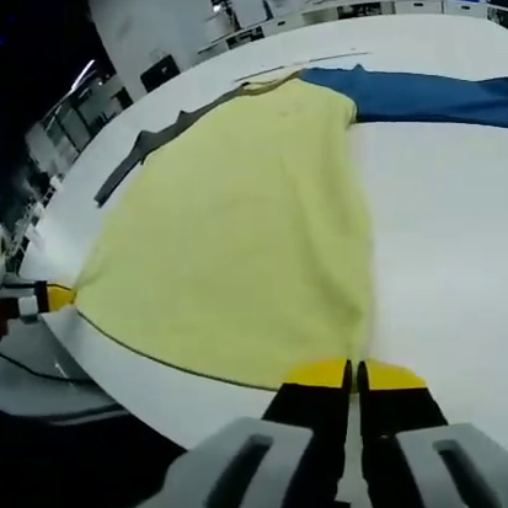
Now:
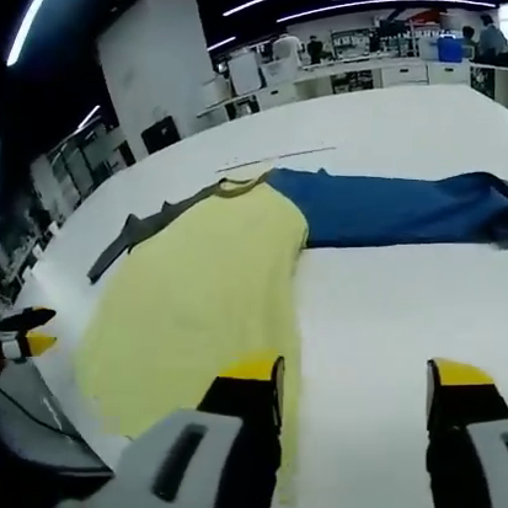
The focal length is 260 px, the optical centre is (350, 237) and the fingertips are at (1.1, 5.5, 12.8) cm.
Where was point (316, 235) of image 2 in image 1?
[365, 112]
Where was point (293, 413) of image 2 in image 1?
[367, 288]
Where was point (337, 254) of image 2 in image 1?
[387, 127]
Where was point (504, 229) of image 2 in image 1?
out of view
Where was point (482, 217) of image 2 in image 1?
out of view
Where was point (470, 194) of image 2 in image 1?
out of view
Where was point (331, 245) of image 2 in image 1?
[381, 120]
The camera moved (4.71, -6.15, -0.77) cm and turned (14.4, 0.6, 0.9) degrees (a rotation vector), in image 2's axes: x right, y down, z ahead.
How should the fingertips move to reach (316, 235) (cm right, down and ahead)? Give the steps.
In image 1: (365, 112)
Lens distortion: too large to triangulate
Estimated depth: about 27.8 cm
Right of the camera = (x - centre x) * depth / focal length = (316 - 350) * 27.8 / 260 = -3.6 cm
Down from the camera = (y - centre y) * depth / focal length = (235 - 237) * 27.8 / 260 = -0.2 cm
Offset = (right, down, depth) - fingertips = (-3.6, -0.2, 27.8) - (1.1, 5.5, 12.8) = (-4.7, -5.7, 15.0) cm
If I closed now, would that point be between the fingertips? no
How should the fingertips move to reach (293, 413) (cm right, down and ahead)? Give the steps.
In image 1: (367, 288)
Lens distortion: too large to triangulate
Estimated depth: about 14.6 cm
Right of the camera: about -3.9 cm
Down from the camera: about 12.1 cm
Offset = (right, down, depth) - fingertips = (-3.9, 12.1, 14.6) - (1.1, 5.5, 12.8) = (-5.0, 6.6, 1.8) cm
If I closed now, would that point be between the fingertips? no
